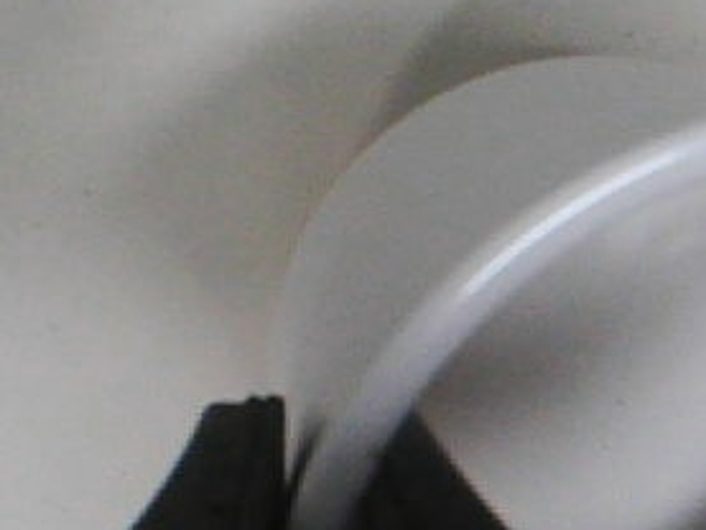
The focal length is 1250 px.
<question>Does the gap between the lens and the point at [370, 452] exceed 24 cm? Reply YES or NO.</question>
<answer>NO</answer>
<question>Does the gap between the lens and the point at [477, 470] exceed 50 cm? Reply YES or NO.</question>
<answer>NO</answer>
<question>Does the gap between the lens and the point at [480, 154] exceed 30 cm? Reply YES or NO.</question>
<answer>NO</answer>
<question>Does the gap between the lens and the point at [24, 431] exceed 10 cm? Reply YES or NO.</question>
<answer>YES</answer>
